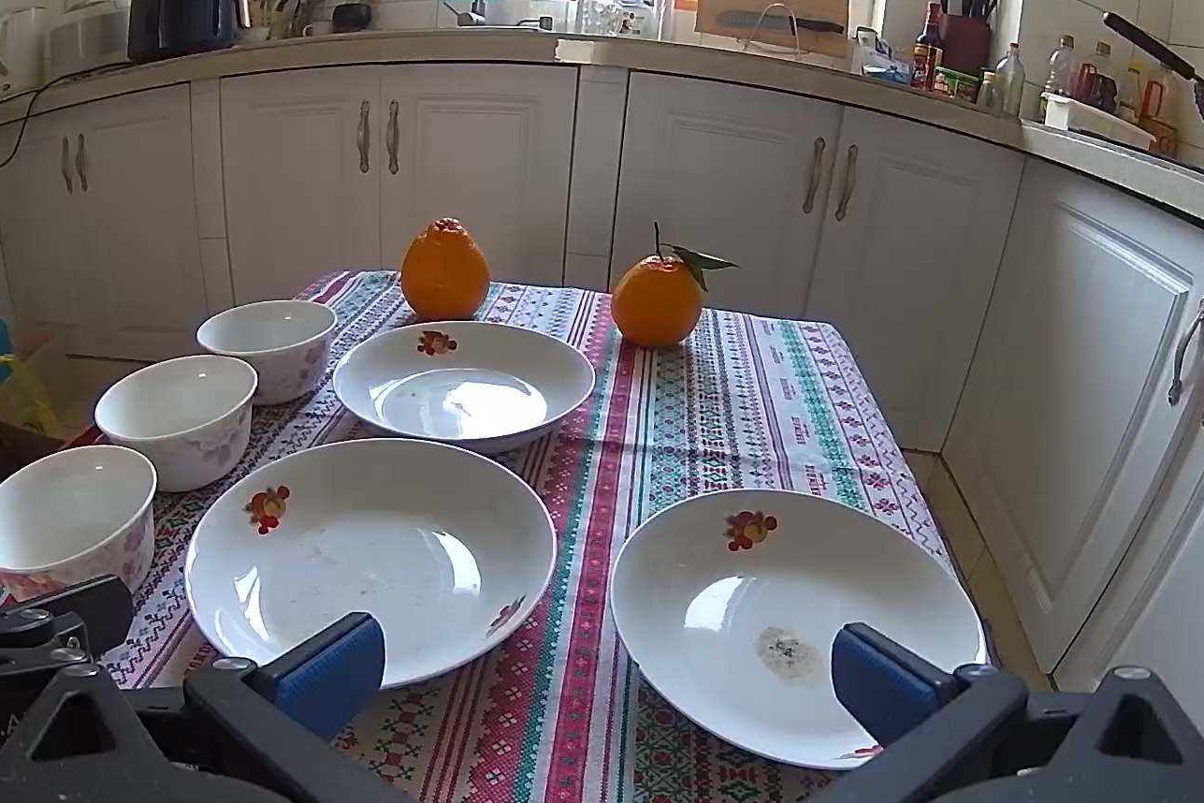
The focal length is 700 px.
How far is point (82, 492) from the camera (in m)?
0.303
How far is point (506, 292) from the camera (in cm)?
69.5
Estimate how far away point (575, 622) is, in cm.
32.5
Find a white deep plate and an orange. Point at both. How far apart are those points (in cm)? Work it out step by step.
White deep plate: at (475, 385), depth ≈ 50.9 cm
Orange: at (444, 270), depth ≈ 58.0 cm
Difference across the image ≈ 11.8 cm
Depth difference = 58.0 − 50.9 = 7.1 cm
Total distance = √(difference across the image² + depth difference²) = √(11.8² + 7.1²) = 13.8 cm
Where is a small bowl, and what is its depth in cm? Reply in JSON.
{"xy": [184, 410], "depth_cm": 40.4}
